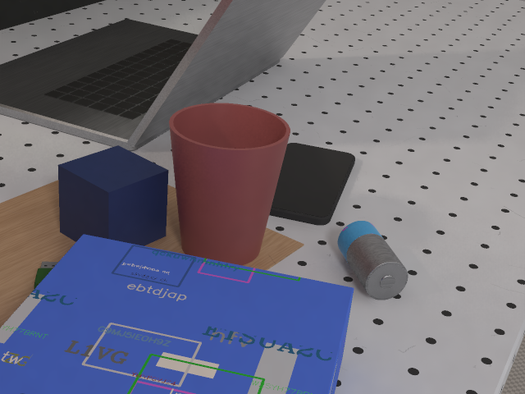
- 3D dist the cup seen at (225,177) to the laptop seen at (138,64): 45.1 centimeters
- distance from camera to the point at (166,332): 44.4 centimeters
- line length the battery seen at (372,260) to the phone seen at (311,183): 16.7 centimeters
